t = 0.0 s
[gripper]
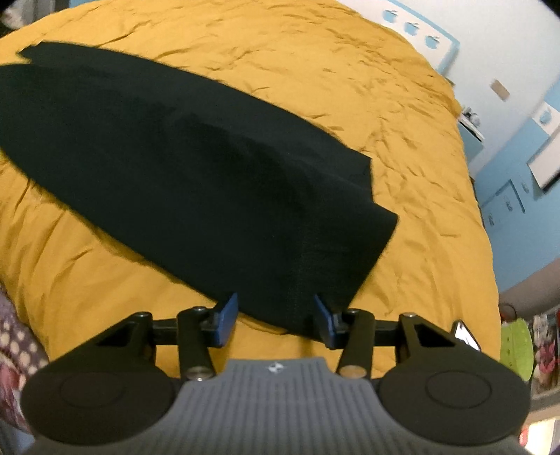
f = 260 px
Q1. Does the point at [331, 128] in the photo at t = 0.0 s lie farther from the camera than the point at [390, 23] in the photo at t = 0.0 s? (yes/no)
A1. No.

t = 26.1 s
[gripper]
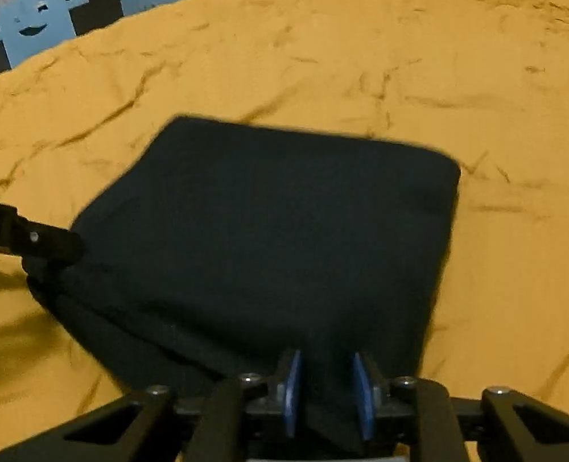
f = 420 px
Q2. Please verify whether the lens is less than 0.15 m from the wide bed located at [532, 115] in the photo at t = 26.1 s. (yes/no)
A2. No.

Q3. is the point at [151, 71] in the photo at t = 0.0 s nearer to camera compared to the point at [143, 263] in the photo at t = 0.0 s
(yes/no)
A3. No.

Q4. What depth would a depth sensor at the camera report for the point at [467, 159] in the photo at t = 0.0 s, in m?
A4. Approx. 1.359 m.

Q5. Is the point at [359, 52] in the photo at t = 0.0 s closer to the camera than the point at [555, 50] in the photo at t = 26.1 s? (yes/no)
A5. No.

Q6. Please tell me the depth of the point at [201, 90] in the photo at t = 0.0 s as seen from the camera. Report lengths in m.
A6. Approx. 0.350 m.

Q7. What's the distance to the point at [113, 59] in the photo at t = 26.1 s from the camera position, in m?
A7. Approx. 0.719 m.

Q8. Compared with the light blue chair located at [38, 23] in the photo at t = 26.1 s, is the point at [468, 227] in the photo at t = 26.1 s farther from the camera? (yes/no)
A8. No.

